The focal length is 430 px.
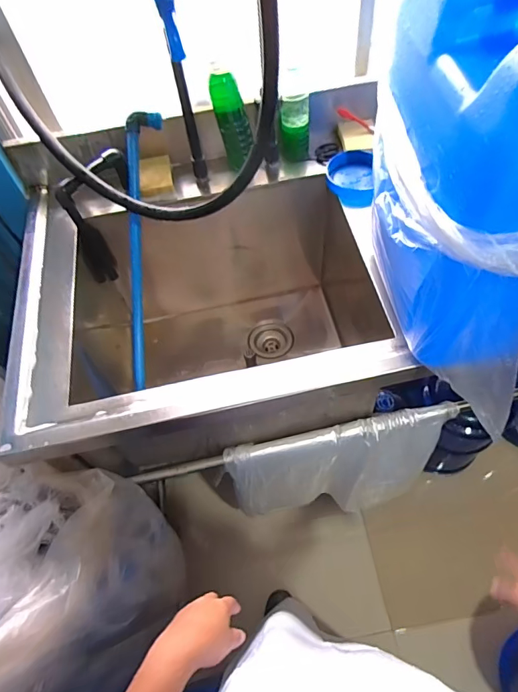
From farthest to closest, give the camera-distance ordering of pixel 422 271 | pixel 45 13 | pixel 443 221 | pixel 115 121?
pixel 115 121 → pixel 45 13 → pixel 422 271 → pixel 443 221

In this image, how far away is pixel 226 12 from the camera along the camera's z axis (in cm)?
78.9

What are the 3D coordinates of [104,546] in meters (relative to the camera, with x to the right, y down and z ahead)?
(-0.249, 0.326, 0.693)

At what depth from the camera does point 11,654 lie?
0.531 metres

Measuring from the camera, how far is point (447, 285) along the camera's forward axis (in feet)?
1.578

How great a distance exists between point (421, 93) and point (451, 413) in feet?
2.098

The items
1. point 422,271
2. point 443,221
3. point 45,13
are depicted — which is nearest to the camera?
point 443,221

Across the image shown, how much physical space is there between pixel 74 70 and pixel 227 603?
1.022 m

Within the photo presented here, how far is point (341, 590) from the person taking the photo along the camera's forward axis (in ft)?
3.945

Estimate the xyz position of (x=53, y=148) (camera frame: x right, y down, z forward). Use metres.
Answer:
(-0.355, -0.339, 0.776)

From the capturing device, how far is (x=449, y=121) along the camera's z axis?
0.404m

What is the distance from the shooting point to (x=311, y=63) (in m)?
0.921

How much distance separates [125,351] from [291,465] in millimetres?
489

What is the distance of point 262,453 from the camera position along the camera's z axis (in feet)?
2.890

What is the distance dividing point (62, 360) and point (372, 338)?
655 mm

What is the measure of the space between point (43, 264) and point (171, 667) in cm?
68.3

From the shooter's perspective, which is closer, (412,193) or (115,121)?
(412,193)

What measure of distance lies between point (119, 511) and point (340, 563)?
2.550 ft

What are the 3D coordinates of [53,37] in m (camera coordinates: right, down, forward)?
(-0.391, -0.589, 0.867)

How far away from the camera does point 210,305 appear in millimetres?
1147

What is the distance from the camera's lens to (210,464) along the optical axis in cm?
90.2

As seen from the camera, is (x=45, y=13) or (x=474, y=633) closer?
(x=45, y=13)

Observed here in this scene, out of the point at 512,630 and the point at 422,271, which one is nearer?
the point at 422,271
